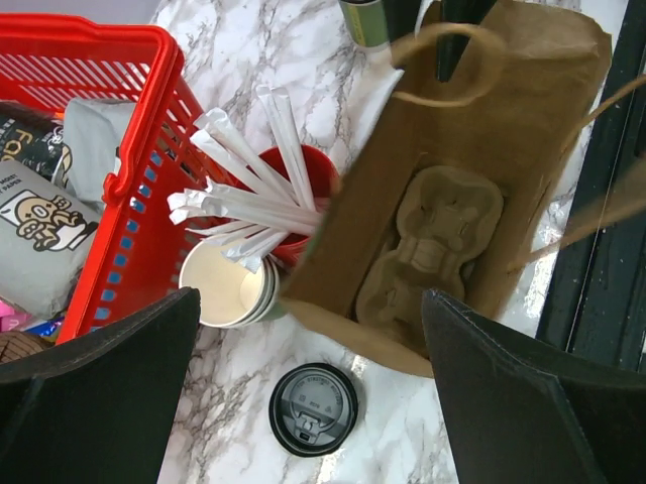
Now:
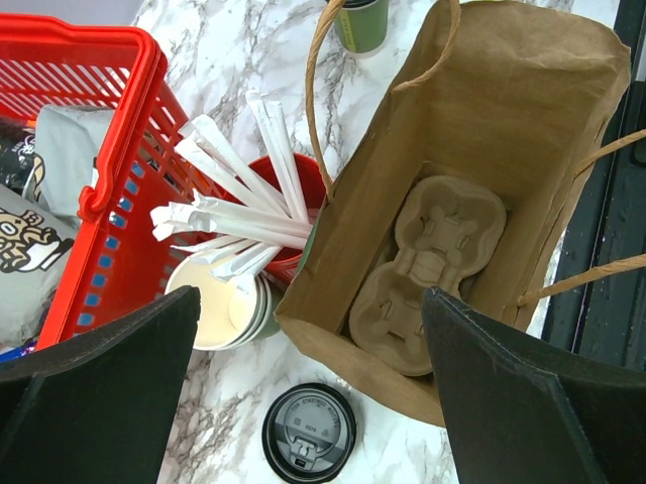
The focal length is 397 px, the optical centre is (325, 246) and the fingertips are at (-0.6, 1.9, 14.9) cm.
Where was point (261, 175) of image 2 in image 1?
[271, 165]
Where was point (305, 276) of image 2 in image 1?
[311, 265]
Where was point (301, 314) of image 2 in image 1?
[308, 298]
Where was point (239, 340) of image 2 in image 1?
[248, 319]
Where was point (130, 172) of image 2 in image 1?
[149, 161]
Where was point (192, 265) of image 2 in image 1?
[205, 248]
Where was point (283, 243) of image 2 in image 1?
[290, 229]
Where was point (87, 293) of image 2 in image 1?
[109, 272]
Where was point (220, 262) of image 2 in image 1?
[230, 245]
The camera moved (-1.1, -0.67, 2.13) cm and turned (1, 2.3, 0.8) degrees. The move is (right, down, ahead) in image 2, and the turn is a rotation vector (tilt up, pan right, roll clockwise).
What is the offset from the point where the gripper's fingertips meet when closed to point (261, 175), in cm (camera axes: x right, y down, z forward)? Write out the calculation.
Same point in image 1: (271, 165)
Lens distortion: small
Without the rotation = (271, 165) rotated by (-1, -2.3, -0.8) degrees = (254, 173)
Parallax in x = 254 - 261 = -7 px, too small to triangulate
Depth ≈ 37.8 cm
Right of the camera = (x - centre x) × depth / focal length = (261 - 325) × 37.8 / 397 = -6.1 cm
Down from the camera = (y - centre y) × depth / focal length = (175 - 246) × 37.8 / 397 = -6.8 cm
From the fingertips = (right, down, depth) - fingertips = (-6.1, -6.8, 37.8) - (-0.6, 1.9, 14.9) = (-5.5, -8.7, 22.9) cm
Between the fingers? no
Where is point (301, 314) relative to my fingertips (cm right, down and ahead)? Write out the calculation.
Same point in image 1: (308, 298)
Lens distortion: small
Without the rotation = (308, 298) rotated by (-1, -2.3, -0.8) degrees = (293, 306)
Parallax in x = 293 - 301 = -8 px, too small to triangulate
Depth ≈ 25.0 cm
Right of the camera = (x - centre x) × depth / focal length = (301 - 325) × 25.0 / 397 = -1.5 cm
Down from the camera = (y - centre y) × depth / focal length = (314 - 246) × 25.0 / 397 = 4.3 cm
From the fingertips = (right, down, depth) - fingertips = (-1.5, 4.3, 25.0) - (-0.6, 1.9, 14.9) = (-0.9, 2.4, 10.1) cm
Between the fingers? no
